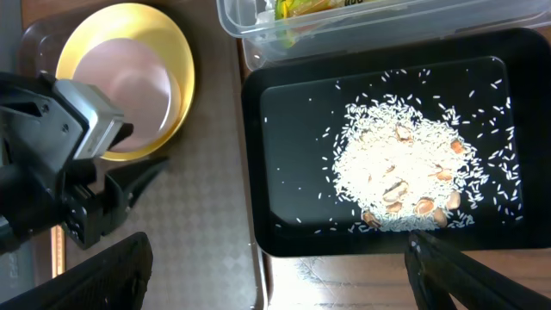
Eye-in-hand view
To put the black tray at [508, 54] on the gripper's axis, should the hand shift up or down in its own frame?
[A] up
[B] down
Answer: A
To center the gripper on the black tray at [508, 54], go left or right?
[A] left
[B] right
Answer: B
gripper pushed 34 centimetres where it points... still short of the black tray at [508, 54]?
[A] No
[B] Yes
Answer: A
